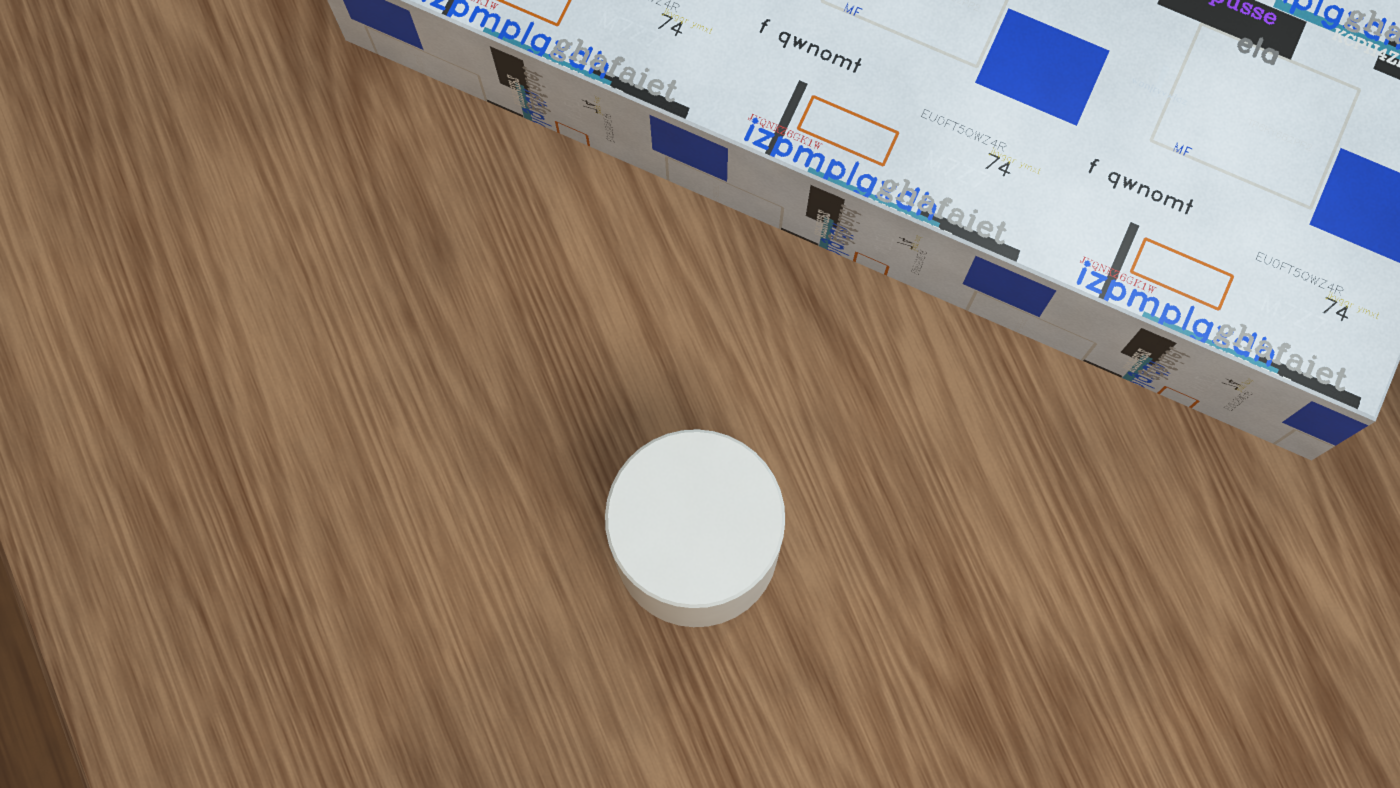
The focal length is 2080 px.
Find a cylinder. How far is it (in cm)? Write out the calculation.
Pixel: (695, 527)
Edges: (606, 528), (783, 528)
Apparent span = 783 - 606 = 177 px
True span ≈ 4.4 cm
Distance from the camera = focal length · true span / apparent span = 2080 · 4.4 / 177 = 51.7 cm
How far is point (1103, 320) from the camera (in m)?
0.532
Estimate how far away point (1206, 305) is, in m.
0.518
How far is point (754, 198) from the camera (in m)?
0.564
